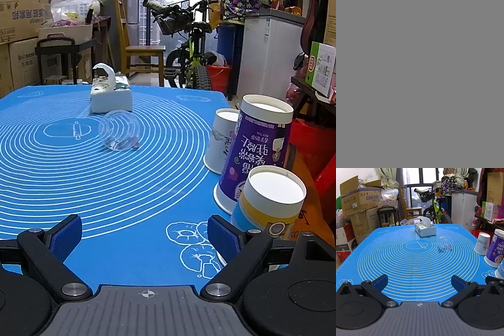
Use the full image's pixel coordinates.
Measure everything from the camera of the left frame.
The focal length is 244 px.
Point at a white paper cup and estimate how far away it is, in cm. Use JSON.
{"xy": [221, 141], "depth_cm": 31.0}
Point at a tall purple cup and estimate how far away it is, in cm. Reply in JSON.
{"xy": [256, 155], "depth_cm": 22.0}
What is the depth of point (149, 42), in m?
2.855
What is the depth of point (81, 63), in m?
1.477
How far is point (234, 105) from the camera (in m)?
1.980
